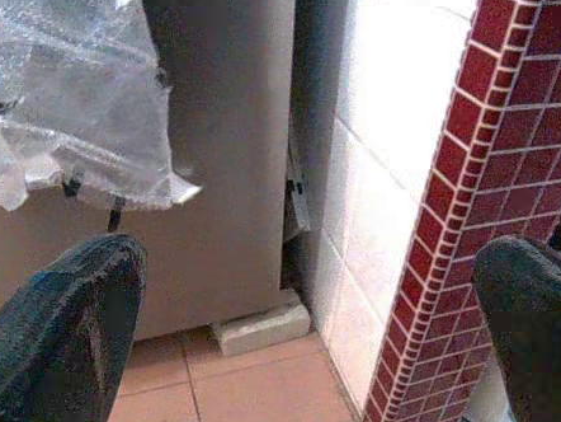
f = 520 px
> How far off is the spot at (178, 387) from whoever took this picture? Tell me briefly.
It's about 0.945 m away.
> Is the spot at (528, 251) located more distant from the camera compared to the spot at (274, 130)? Answer yes or no.
No
> Answer this for the image: the spot at (241, 219) closer to the camera than the spot at (104, 141)? Answer yes or no.
No
